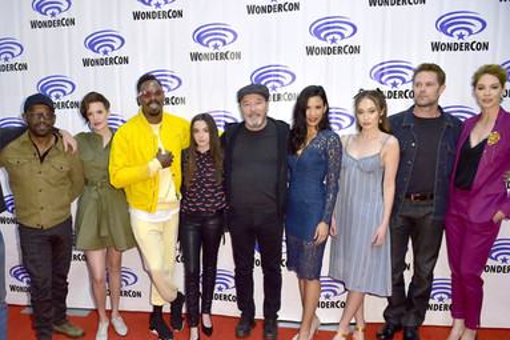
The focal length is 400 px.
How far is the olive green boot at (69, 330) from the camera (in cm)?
309.2
